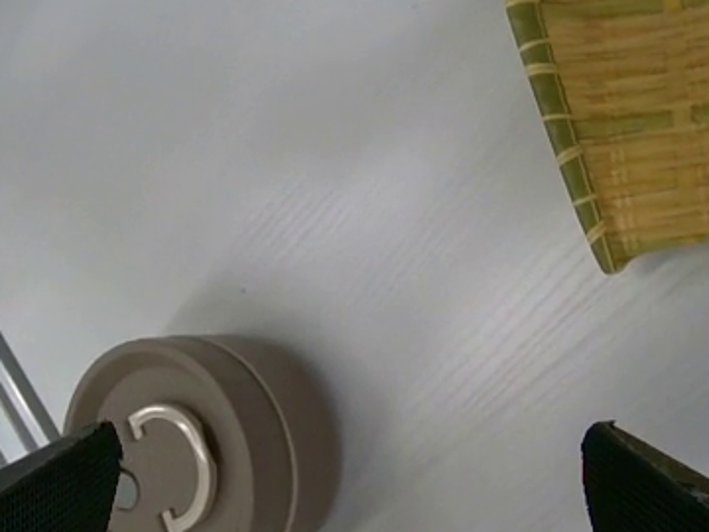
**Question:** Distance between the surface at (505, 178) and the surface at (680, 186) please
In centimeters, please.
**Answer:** 7.4

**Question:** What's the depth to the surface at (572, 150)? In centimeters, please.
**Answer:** 26.7

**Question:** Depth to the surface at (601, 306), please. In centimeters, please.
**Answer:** 29.2

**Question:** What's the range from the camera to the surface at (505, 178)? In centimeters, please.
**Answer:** 31.3

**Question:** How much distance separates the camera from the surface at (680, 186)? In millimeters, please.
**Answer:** 256

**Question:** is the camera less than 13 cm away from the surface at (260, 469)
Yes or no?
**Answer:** No.

